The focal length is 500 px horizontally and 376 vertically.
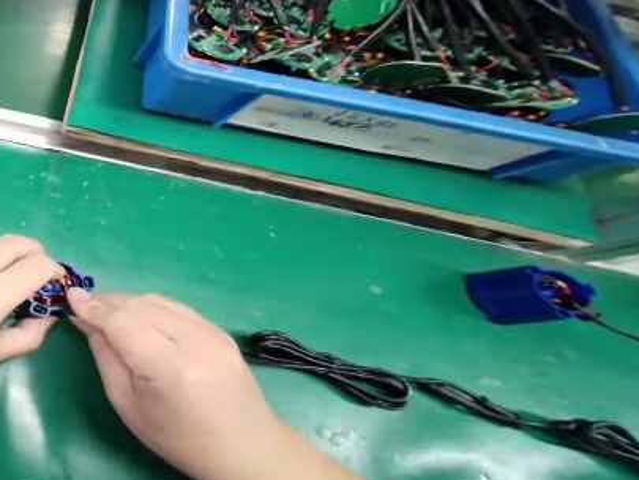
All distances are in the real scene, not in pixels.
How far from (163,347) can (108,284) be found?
125 mm

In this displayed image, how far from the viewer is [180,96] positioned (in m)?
0.375

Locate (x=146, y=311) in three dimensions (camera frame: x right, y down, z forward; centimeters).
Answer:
(-7.4, 5.3, 27.9)

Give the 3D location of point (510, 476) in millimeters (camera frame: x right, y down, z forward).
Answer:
(108, 213, 508)

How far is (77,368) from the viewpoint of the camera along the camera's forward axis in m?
0.312

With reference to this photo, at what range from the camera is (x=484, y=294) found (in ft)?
1.862

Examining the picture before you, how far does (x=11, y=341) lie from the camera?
0.259m

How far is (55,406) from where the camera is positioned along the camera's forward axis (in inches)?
11.69

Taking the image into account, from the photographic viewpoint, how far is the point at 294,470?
28.8 centimetres

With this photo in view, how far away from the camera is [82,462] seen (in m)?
0.301

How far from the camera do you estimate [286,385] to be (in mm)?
410

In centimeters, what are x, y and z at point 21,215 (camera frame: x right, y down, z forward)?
(-18.4, -2.0, 34.0)

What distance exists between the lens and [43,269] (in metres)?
0.257
